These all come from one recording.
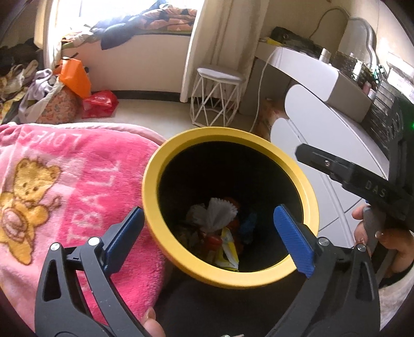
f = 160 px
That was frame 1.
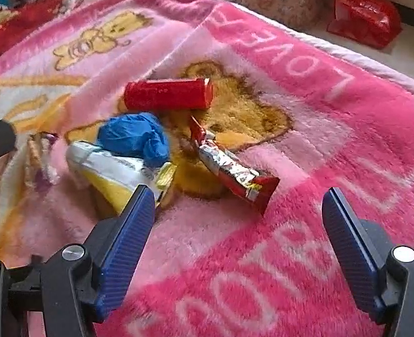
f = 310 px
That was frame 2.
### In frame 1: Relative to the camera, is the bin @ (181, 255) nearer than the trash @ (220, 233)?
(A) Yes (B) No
(A) Yes

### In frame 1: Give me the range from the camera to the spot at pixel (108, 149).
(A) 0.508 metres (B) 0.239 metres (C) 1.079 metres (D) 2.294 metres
(B) 0.239 metres

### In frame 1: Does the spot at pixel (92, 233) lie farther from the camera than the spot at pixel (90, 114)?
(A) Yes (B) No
(B) No

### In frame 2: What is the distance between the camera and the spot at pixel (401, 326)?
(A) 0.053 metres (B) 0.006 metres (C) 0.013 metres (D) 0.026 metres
(A) 0.053 metres

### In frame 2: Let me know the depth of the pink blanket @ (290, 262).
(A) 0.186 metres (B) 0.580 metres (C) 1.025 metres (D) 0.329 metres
(A) 0.186 metres

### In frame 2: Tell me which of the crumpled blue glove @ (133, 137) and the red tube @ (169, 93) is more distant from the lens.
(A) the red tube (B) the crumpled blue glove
(A) the red tube

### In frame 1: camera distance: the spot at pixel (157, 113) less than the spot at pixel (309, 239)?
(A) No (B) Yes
(A) No

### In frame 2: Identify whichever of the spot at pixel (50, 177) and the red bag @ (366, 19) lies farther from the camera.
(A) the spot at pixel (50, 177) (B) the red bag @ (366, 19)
(B) the red bag @ (366, 19)

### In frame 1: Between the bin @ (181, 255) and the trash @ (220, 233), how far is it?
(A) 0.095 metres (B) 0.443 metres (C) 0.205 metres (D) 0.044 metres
(C) 0.205 metres

